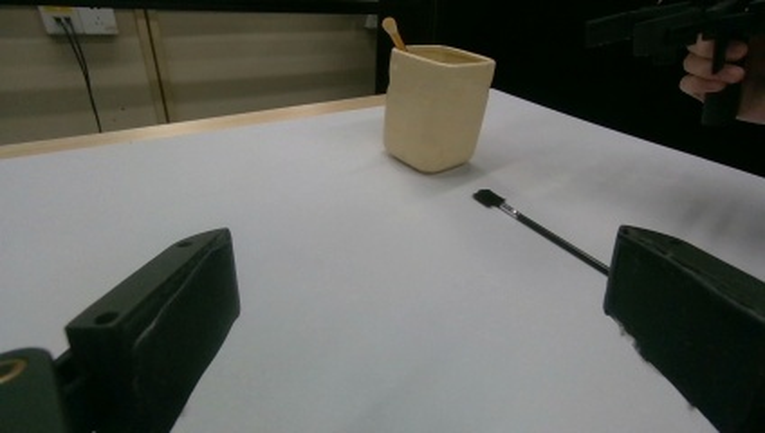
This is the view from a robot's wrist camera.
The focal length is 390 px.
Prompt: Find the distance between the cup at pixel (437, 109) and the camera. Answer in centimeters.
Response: About 36.0cm.

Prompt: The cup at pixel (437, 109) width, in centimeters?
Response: About 9.8cm.

